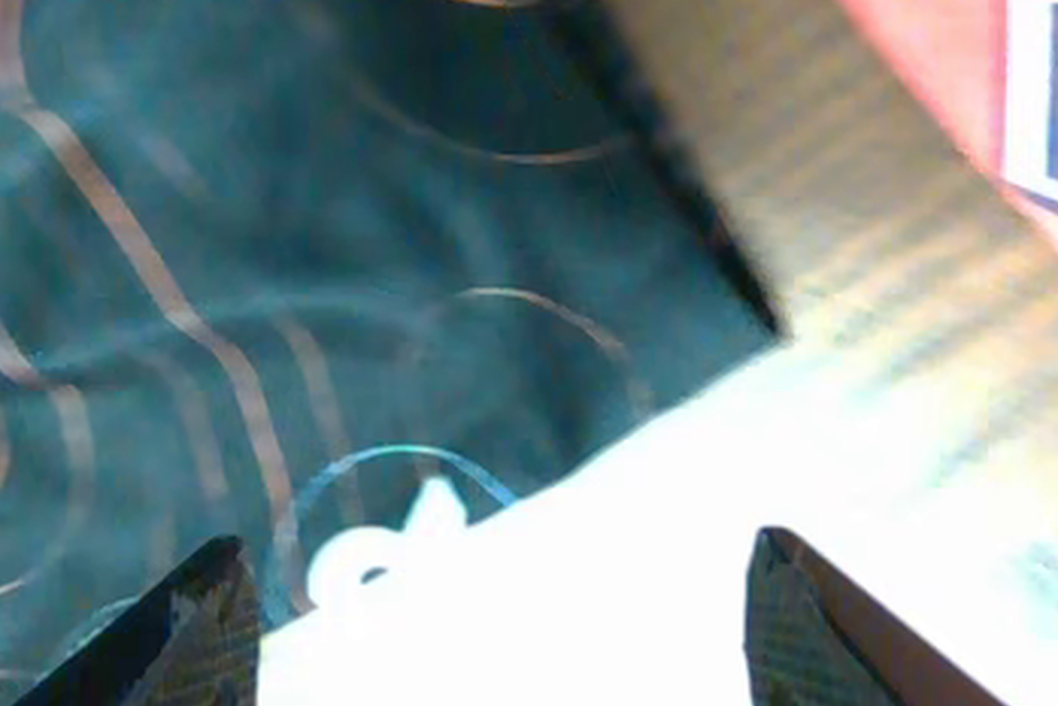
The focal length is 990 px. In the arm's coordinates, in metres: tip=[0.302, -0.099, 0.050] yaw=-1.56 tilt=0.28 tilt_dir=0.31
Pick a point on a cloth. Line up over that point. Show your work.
Cloth: at (116, 231)
Going straight down, the gripper lands at: (528, 409)
Offset right in the picture ≈ -0.067 m
Offset up in the picture ≈ 0.028 m
Picture right, in the arm's axes = (cos(yaw), sin(yaw)) = (cos(-1.56), sin(-1.56)) = (0.011, -1.000)
Picture up, in the arm's axes = (-sin(yaw), cos(yaw)) = (1.000, 0.011)
Move = offset right × picture right + offset up × picture up = -0.067 × (0.011, -1.000) + 0.028 × (1.000, 0.011) = (0.027, 0.067) m
Target = tip + move = (0.302, -0.099) + (0.027, 0.067) = (0.329, -0.032) m
Length of the move = √(0.027² + 0.067²) = 0.072 m
Lined up already (within 0.02 m)? 0.072 ≥ 0.02, so no
